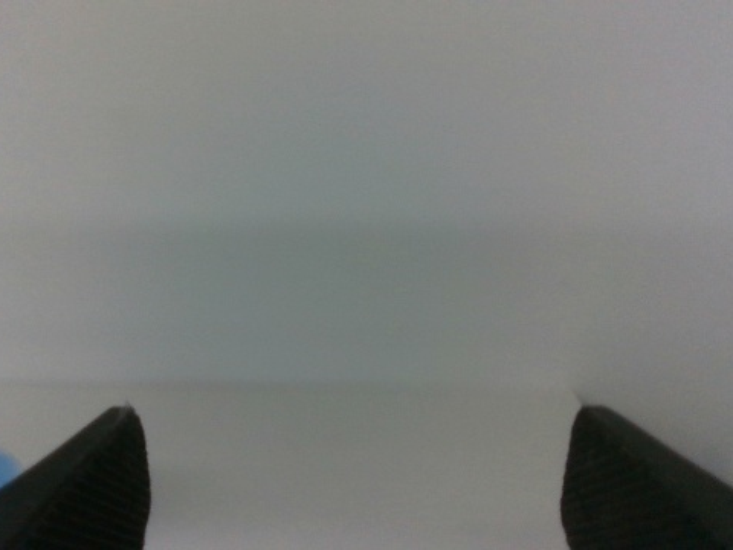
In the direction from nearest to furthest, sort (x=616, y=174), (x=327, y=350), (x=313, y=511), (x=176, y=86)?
(x=313, y=511) → (x=176, y=86) → (x=616, y=174) → (x=327, y=350)

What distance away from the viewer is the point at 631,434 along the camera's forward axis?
10.7cm

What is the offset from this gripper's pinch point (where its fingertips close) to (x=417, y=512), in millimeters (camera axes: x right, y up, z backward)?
(40, -145, -402)

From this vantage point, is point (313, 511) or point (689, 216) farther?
point (689, 216)

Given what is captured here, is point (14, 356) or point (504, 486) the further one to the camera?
point (14, 356)

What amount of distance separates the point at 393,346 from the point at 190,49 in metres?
0.32

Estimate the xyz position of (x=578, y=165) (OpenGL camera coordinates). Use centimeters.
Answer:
(17.8, 9.2, -60.2)

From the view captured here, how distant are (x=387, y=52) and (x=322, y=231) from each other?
0.16 metres

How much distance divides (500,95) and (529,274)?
16.3cm

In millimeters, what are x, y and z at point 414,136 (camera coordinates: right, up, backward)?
(40, 116, -585)

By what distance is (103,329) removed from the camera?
2.084ft

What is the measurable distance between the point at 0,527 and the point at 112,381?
0.62 meters

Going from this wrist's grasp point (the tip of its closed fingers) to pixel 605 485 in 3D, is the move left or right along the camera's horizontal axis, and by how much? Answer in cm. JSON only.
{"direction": "right", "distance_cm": 3.8}

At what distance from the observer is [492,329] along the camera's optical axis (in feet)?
2.16

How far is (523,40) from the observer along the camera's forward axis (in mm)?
561

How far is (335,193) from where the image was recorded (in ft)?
1.97

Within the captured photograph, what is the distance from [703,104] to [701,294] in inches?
6.72

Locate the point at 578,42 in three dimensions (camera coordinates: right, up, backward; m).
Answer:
(0.166, 0.184, -0.564)

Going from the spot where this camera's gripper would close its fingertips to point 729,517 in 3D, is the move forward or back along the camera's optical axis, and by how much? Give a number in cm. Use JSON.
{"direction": "back", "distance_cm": 3.4}

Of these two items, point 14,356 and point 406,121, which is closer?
point 406,121

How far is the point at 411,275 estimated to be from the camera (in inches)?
24.91

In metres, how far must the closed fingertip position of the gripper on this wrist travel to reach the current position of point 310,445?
0.49

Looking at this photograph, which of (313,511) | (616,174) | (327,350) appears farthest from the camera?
(327,350)

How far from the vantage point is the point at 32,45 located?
0.54 metres

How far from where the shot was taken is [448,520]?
515 millimetres

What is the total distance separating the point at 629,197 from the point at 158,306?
1.407 ft

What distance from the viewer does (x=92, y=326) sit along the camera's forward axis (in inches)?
24.93
